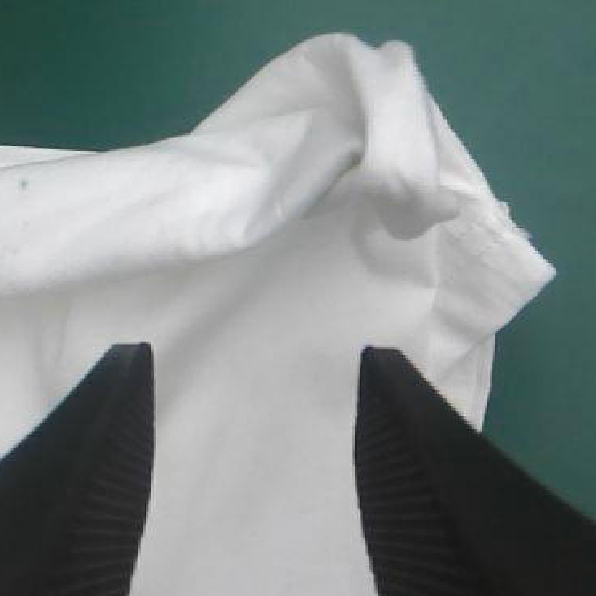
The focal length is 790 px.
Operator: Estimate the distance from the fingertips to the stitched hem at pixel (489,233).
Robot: I estimate 112 mm.
